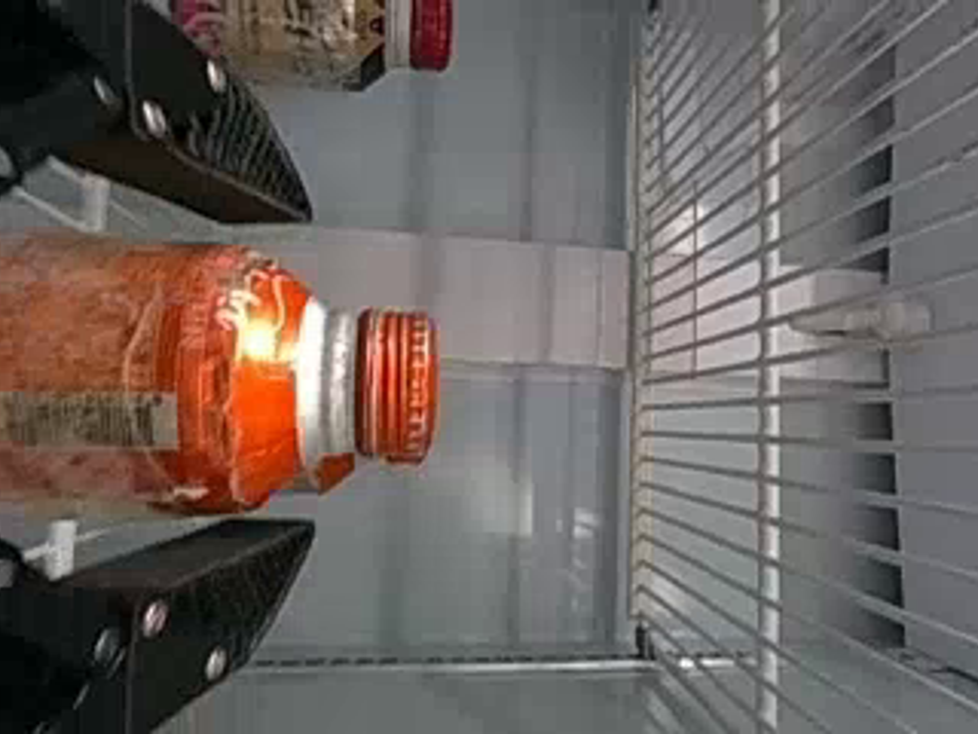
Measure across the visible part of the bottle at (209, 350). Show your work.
Actual size ≈ 5.9 cm
Opposite edges: (209, 246), (209, 512)
Apparent size = 512 − 246 = 266 px
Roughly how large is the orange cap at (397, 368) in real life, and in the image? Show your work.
Actual size ≈ 3.7 cm
Opposite edges: (394, 459), (400, 313)
Apparent size = √((400 − 394)² + (459 − 313)²) = 146 px
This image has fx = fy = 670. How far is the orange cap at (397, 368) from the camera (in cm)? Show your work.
Distance = focal length × actual size / apparent size = 670 × 3.7 / 146 = 17.0 cm
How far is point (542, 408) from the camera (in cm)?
45.8
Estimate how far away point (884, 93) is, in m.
0.23
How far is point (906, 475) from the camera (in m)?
0.47
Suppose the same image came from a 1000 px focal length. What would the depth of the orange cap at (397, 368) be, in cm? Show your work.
Distance = focal length × actual size / apparent size = 1000 × 3.7 / 146 = 25.3 cm
